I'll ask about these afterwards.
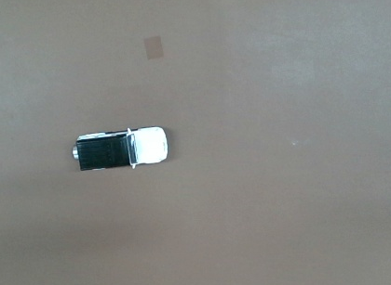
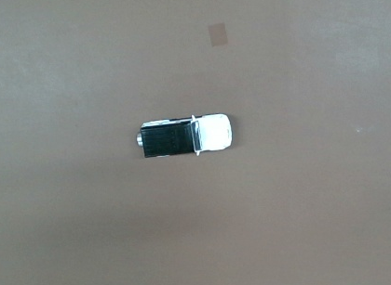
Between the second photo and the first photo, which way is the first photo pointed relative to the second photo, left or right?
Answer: right
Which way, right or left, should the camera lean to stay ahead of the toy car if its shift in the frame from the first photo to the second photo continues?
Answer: right
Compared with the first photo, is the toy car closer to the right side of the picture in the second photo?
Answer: yes
